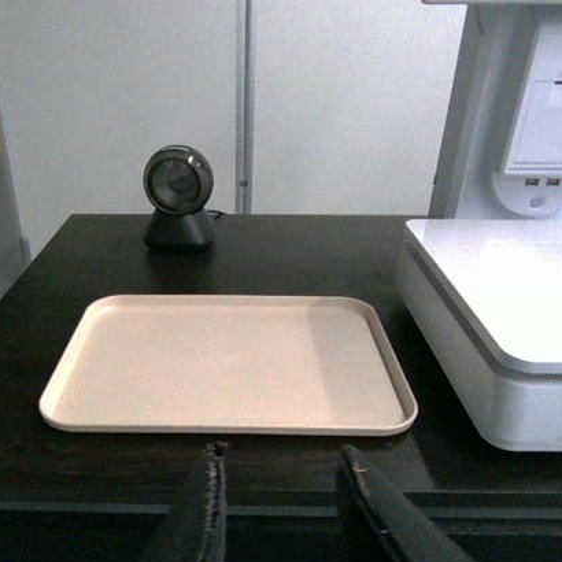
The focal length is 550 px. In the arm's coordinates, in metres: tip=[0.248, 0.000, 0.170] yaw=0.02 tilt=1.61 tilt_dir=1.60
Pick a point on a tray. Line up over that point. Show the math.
Tray: pixel (232, 362)
Spot straight below the gripper: below the picture
Offset right in the picture ≈ -0.004 m
Offset up in the picture ≈ 0.366 m
Picture right, in the arm's axes = (cos(yaw), sin(yaw)) = (cos(0.02), sin(0.02)) = (1.000, 0.020)
Picture up, in the arm's axes = (-sin(yaw), cos(yaw)) = (-0.020, 1.000)
Move = offset right · picture right + offset up · picture up = -0.004 · (1.000, 0.020) + 0.366 · (-0.020, 1.000) = (-0.011, 0.366) m
Goal = tip + move = (0.248, 0.000) + (-0.011, 0.366) = (0.237, 0.366) m
Distance to move = √((-0.011)² + 0.366²) = 0.366 m
Lined up before the move (within 0.02 m)? 0.366 ≥ 0.02, so no
